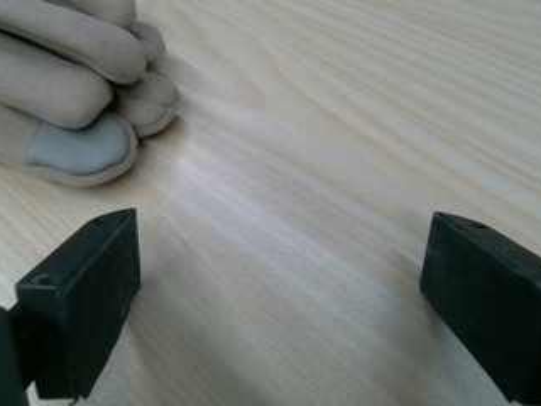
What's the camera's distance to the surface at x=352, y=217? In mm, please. Around 118 millimeters.
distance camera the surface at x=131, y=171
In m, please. Around 0.121 meters.
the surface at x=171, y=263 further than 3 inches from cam Yes.
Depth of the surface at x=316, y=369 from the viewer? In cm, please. Around 9.6 centimeters.
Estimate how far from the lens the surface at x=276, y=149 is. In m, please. Around 0.128 meters.
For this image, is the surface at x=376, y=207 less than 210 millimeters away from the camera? Yes.
